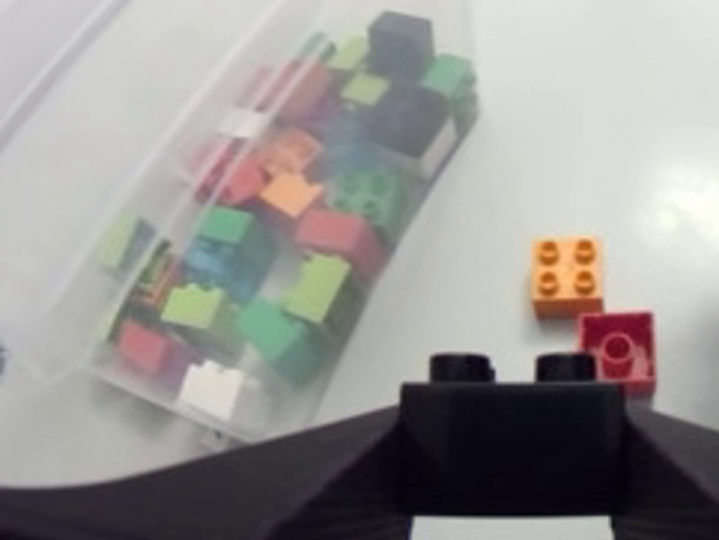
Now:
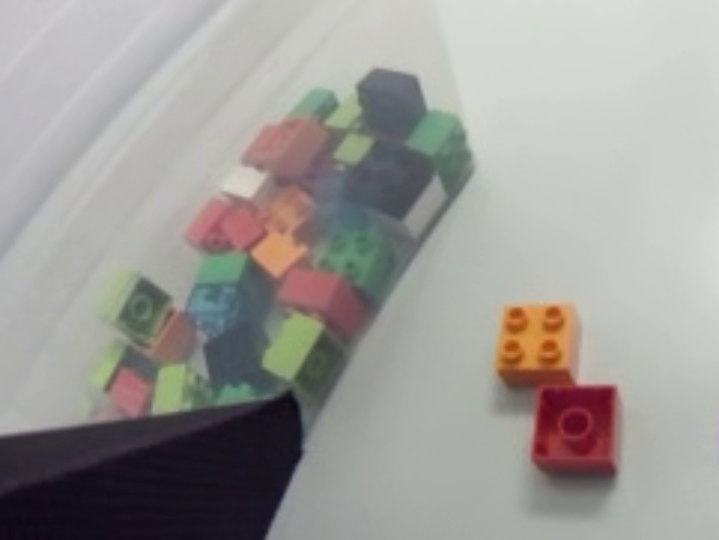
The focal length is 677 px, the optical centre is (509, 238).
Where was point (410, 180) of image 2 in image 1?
[428, 121]
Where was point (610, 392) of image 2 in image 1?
[647, 317]
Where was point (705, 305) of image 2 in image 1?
[716, 238]
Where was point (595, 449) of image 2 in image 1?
[637, 370]
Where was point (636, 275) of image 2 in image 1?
[650, 211]
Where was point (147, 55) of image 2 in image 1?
out of view
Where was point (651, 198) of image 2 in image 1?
[655, 140]
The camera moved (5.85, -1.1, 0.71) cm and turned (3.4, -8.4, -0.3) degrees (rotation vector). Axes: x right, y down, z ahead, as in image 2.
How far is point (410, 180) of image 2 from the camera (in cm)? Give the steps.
Same point in image 1: (428, 121)
Lens distortion: small
Without the rotation = (428, 121) rotated by (-3.4, 8.4, 0.3) degrees = (528, 163)
Parallax in x = 528 - 410 = 118 px
Pixels from centre = 528 - 509 = 19 px
Depth = (focal length * move right - pixels from centre * move ahead) / parallax = (677 * 5.85 - 19 * 0.71) / 118 = (3960.45 - 13.49) / 118 = 3946.96 / 118 = 33.4 cm
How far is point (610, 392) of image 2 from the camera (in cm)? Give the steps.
Same point in image 1: (647, 317)
Lens distortion: small
Without the rotation = (647, 317) rotated by (-3.4, 8.4, 0.3) degrees = (756, 363)
Parallax in x = 756 - 610 = 146 px
Pixels from centre = 756 - 509 = 247 px
Depth = (focal length * move right - pixels from centre * move ahead) / parallax = (677 * 5.85 - 247 * 0.71) / 146 = (3960.45 - 175.37) / 146 = 3785.08 / 146 = 25.9 cm
